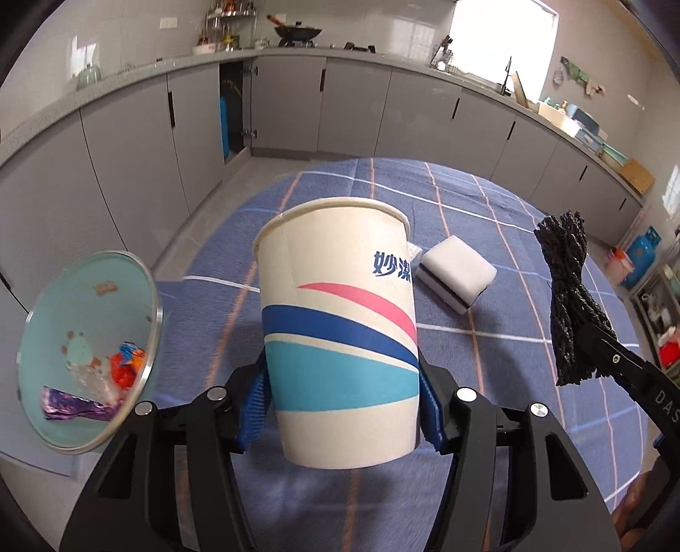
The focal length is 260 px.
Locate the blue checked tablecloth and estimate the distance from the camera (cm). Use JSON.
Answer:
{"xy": [489, 365], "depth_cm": 17.3}

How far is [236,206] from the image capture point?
125.2 centimetres

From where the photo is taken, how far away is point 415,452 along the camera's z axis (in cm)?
12.7

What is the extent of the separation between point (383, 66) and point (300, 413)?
166.8 centimetres

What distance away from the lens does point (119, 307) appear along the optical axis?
0.25 m

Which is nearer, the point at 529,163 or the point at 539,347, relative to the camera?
the point at 539,347

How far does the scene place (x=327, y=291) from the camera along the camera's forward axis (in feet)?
0.26

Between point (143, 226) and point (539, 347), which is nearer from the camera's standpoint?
point (539, 347)

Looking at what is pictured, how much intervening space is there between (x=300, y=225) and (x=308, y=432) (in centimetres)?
6.8

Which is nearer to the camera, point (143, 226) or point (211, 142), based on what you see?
point (143, 226)

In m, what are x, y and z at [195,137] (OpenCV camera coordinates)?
(-0.633, -0.622, 0.898)

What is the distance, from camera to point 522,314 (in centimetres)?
21.1

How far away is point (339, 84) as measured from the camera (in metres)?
1.24

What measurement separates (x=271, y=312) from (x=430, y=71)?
1.67 metres

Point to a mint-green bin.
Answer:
(81, 340)

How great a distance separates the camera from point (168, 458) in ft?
0.18

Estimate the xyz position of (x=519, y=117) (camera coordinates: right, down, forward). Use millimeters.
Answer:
(1181, -1065, 1168)

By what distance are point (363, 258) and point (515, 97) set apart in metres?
2.33

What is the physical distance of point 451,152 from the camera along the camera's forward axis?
4.864ft

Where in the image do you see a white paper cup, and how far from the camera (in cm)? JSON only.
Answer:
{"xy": [340, 336], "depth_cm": 7.6}
